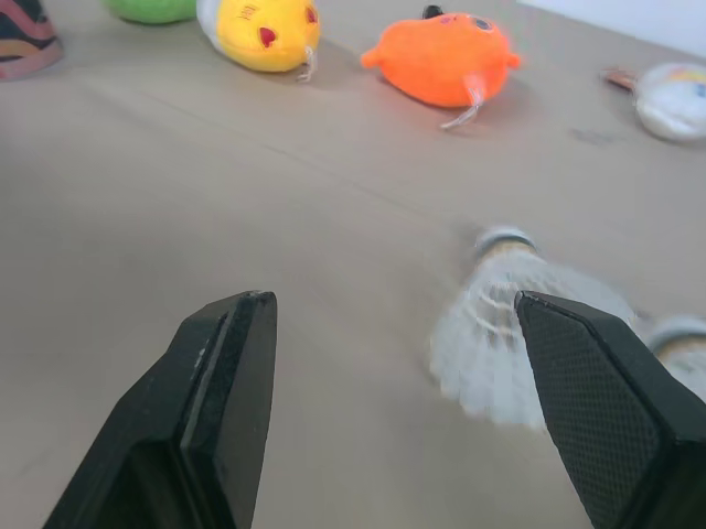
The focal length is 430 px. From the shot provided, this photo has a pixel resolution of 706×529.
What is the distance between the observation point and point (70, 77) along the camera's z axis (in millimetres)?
263

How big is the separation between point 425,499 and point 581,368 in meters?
0.060

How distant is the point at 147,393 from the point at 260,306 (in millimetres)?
28

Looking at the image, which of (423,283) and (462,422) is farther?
(423,283)

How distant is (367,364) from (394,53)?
220 millimetres

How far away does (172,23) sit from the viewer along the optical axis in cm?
32.2

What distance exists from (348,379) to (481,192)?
13.1 centimetres

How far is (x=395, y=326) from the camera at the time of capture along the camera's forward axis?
16.5cm

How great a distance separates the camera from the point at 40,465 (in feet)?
0.388

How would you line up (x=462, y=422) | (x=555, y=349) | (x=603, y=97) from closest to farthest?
(x=555, y=349)
(x=462, y=422)
(x=603, y=97)

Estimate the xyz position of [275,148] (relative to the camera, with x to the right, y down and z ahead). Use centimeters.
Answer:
(-4.3, -6.4, 23.5)

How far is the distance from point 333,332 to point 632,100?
12.13 inches

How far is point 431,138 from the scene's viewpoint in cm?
25.6

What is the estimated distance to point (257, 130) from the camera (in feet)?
0.802

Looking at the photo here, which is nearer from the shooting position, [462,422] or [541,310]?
[541,310]

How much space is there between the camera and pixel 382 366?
5.98 inches

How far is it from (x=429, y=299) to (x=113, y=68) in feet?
0.828

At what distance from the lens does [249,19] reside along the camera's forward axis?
0.858 feet

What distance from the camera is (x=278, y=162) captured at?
22.7 cm

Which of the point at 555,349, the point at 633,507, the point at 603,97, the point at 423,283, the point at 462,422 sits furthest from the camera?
the point at 603,97

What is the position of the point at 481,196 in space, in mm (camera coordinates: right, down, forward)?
(66, -36, 223)

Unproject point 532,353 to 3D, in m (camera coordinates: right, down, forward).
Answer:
(0.040, 0.020, 0.096)

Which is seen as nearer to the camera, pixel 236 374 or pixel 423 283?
pixel 236 374
